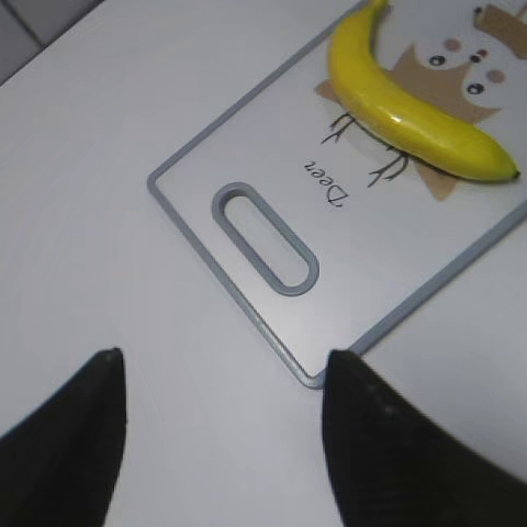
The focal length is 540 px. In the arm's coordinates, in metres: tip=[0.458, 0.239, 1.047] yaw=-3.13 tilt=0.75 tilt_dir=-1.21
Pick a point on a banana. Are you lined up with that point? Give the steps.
Banana: pixel (401, 120)
Spot straight below the gripper: (338, 418)
Offset right in the image: about 0.059 m
Offset up in the image: about 0.202 m
Image right, in the arm's axes = (cos(yaw), sin(yaw)) = (cos(-3.13), sin(-3.13)) = (-1.000, -0.012)
Image up, in the arm's axes = (-sin(yaw), cos(yaw)) = (0.012, -1.000)
Move = offset right * image right + offset up * image up = 0.059 * (-1.000, -0.012) + 0.202 * (0.012, -1.000) = (-0.057, -0.203) m
Goal = tip + move = (0.458, 0.239) + (-0.057, -0.203) = (0.401, 0.036) m
Length of the move = sqrt((-0.057)^2 + (-0.203)^2) = 0.211 m
Lined up (within 0.02 m)? 0.211 >= 0.02, so no
